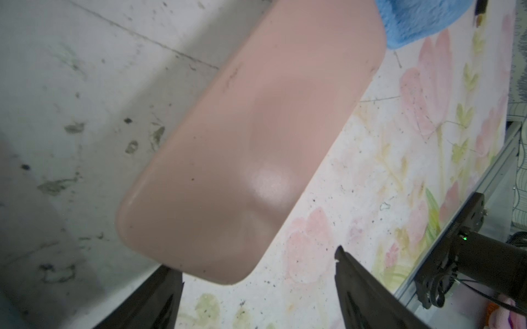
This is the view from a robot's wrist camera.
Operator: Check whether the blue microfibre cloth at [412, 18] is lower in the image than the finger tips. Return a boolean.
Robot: false
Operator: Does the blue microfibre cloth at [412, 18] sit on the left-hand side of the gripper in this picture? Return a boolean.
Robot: false
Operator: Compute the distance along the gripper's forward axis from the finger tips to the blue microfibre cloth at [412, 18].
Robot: ~3.2 inches
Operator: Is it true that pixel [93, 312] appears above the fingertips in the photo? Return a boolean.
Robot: false
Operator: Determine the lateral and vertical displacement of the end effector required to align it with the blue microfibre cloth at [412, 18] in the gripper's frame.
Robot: 3.8 inches to the right, then 4.4 inches up
